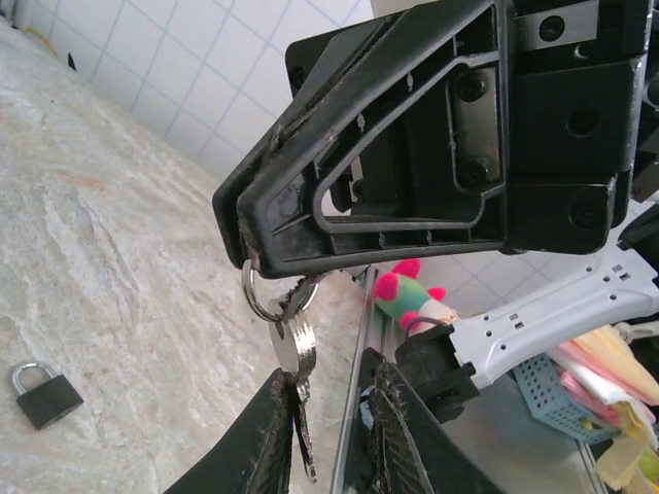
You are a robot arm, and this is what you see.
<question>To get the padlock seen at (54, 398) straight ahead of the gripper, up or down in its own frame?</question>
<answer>Move down.</answer>
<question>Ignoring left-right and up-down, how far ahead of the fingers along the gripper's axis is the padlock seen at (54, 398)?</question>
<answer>Approx. 14.1 cm.</answer>
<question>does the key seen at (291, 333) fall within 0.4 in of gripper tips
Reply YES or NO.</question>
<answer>NO</answer>
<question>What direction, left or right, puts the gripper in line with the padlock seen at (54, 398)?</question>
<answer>I'd say left.</answer>
